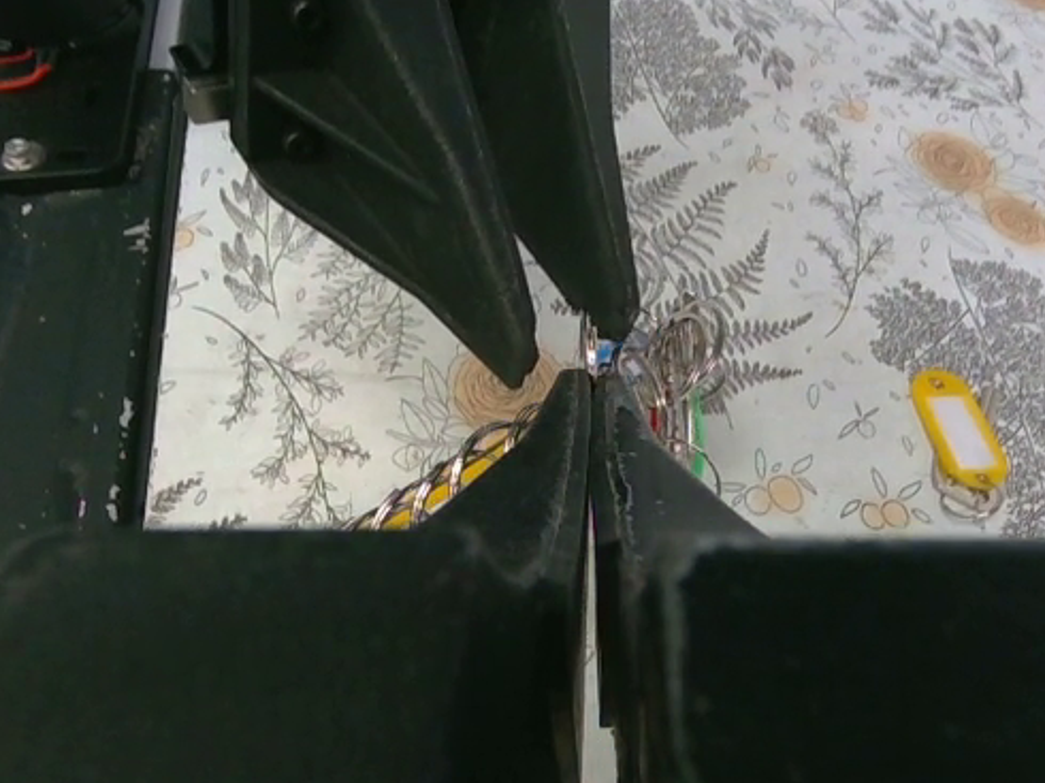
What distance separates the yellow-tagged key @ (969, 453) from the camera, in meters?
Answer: I'd say 0.282 meters.
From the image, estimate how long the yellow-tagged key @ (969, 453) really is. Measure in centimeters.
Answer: My estimate is 4.7 centimeters.
